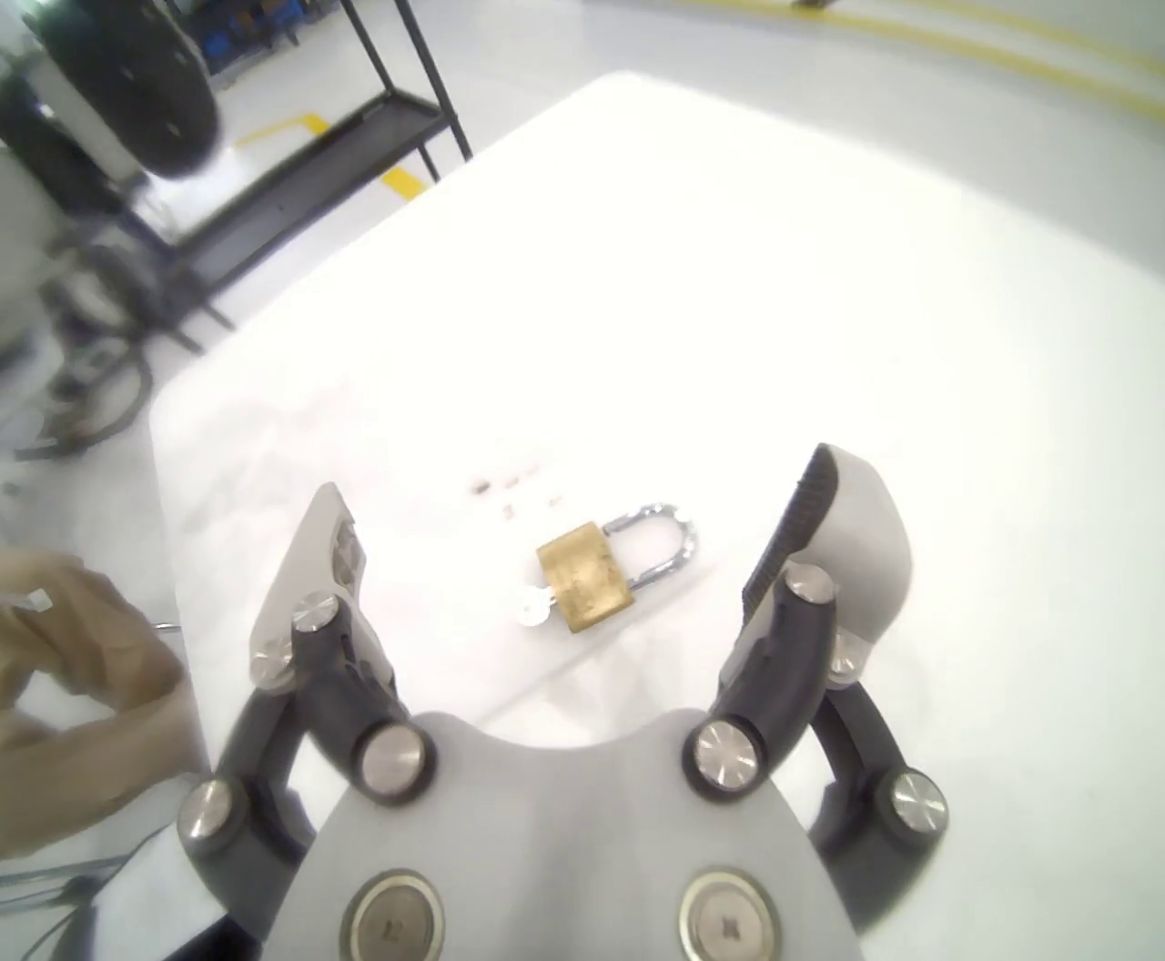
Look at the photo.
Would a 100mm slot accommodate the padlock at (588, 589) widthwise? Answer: Yes
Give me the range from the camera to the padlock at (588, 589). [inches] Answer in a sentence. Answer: The padlock at (588, 589) appears at a camera distance of 8.2in.
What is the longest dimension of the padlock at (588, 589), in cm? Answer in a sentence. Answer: Judging from the image, the padlock at (588, 589) is about 9.8cm long.
